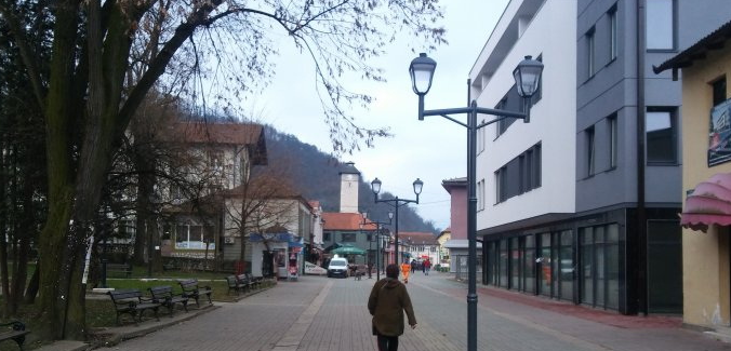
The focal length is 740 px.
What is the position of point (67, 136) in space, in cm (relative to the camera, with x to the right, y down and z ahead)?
(-535, -70, 1336)

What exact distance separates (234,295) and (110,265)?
755 inches

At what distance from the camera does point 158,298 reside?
17.8 meters

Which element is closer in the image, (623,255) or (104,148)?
(104,148)

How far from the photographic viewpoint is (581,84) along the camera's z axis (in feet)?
81.0

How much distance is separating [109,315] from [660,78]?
620 inches

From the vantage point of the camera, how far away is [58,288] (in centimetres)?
1271

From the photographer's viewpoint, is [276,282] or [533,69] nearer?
[533,69]

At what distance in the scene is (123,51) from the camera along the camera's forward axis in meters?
13.6

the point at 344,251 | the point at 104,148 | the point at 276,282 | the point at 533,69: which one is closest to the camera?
the point at 533,69

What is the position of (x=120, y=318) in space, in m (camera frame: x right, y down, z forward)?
(-5.37, 3.13, 16.30)

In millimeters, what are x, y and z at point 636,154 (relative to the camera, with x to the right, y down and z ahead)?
(7535, -571, 20624)

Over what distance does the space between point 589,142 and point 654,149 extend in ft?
11.2

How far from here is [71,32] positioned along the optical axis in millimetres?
13525

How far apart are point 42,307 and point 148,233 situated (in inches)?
834

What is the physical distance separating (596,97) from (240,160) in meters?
27.2

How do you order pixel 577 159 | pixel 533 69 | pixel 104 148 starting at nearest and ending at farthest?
pixel 533 69
pixel 104 148
pixel 577 159

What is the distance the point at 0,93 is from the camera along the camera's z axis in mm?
16224

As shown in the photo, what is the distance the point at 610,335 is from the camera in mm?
15436

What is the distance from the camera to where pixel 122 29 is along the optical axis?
529 inches

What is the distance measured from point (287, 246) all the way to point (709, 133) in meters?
37.6

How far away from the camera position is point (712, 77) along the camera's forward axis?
15688mm

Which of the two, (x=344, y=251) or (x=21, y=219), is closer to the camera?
(x=21, y=219)
